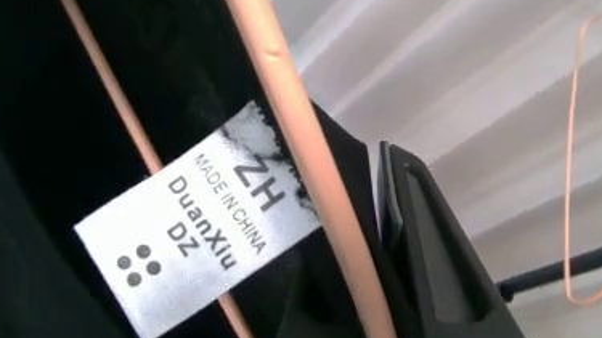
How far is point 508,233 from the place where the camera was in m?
1.153

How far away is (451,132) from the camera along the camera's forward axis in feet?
4.019

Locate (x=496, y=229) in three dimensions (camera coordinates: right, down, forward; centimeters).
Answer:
(45.4, 14.2, 117.4)

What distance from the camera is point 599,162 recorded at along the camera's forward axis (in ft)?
3.195

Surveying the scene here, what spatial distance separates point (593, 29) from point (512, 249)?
0.500m

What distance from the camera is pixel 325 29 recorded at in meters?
1.487

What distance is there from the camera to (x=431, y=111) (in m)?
1.260

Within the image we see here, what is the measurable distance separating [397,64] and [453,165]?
0.969ft

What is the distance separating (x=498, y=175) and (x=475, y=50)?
0.940 ft

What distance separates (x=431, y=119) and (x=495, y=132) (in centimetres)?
17.7

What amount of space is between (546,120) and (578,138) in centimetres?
8.5

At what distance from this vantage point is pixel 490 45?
3.634 feet

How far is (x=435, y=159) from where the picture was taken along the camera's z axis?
124.8 centimetres

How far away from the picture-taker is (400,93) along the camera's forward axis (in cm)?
131.9

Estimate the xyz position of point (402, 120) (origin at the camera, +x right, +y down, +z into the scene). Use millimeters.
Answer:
(263, -124, 1337)

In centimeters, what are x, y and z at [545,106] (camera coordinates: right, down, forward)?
(50.3, -12.9, 103.9)

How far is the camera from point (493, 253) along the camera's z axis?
1.182m
